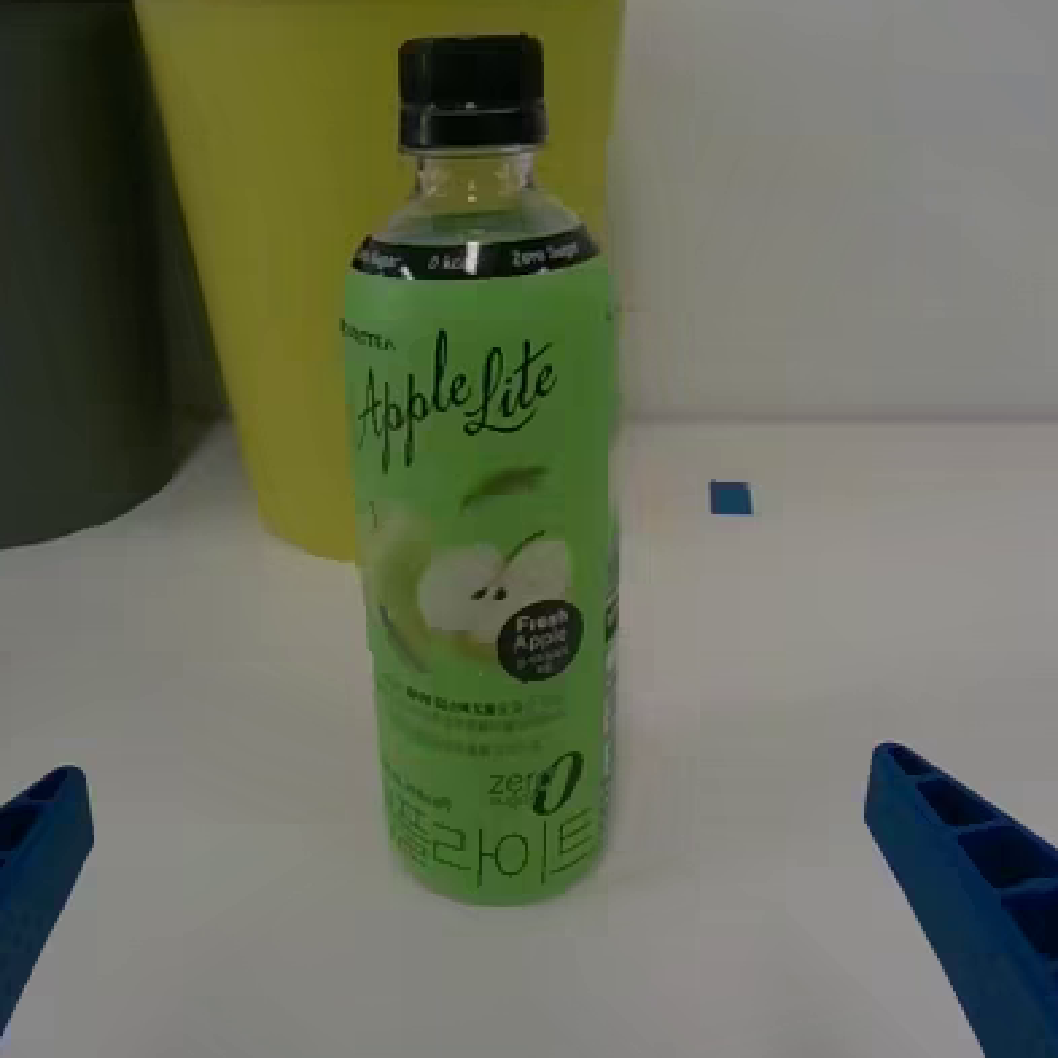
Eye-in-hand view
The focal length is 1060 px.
1. Determine the physical width of the bottle. In inches, please.
2 inches.
2. Tell me how far into the scene the bottle sits, measured from the camera. In inches, please.
8 inches.
3. What's the physical length of the bottle, in inches?
8 inches.
